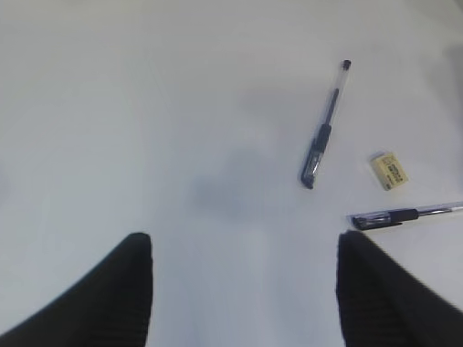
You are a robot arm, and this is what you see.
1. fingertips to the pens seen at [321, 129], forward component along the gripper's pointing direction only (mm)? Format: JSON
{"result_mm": 306}
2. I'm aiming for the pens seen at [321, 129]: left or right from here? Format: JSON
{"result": "right"}
